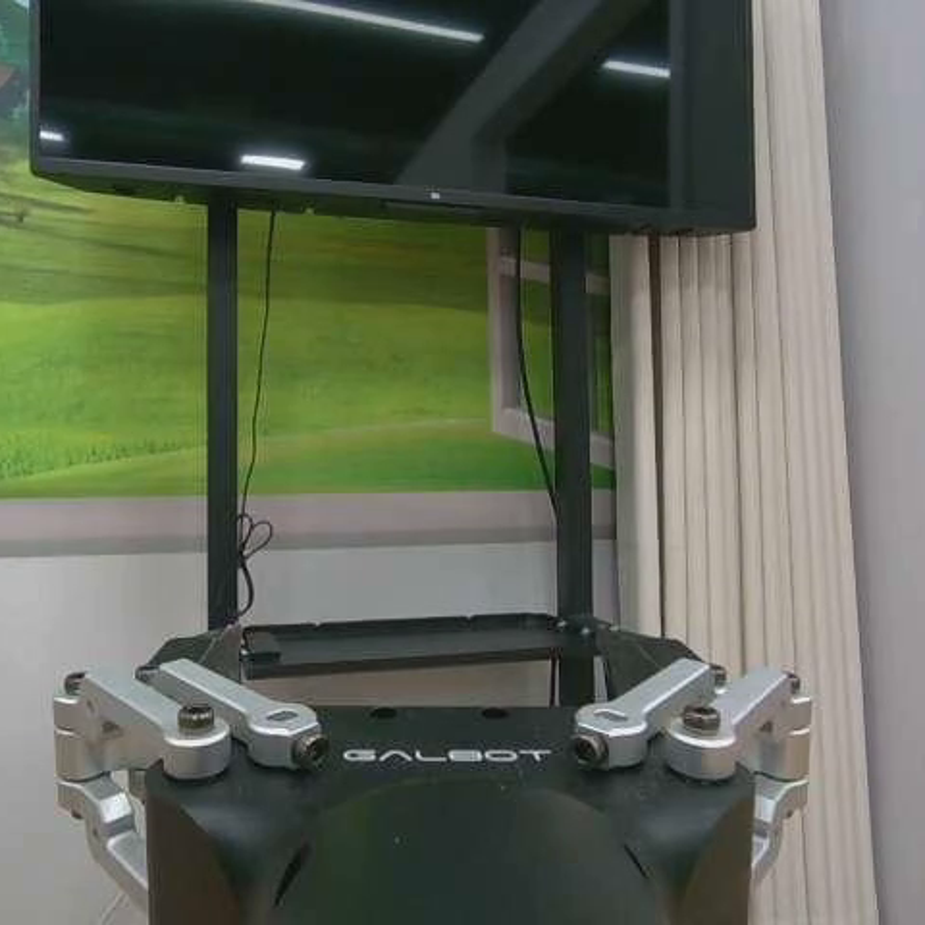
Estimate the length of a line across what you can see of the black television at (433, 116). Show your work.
True size ≈ 94.9 cm
Edges: (31, 116), (752, 116)
Size in pixels = 752 - 31 = 721 px
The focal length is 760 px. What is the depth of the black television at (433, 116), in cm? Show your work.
Depth = focal length · true size / size in pixels = 760 · 94.9 / 721 = 100.0 cm
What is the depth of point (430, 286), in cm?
120.2
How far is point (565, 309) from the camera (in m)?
1.133
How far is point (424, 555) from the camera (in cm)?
119.1
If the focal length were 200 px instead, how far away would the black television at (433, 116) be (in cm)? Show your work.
Depth = focal length · true size / size in pixels = 200 · 94.9 / 721 = 26.3 cm
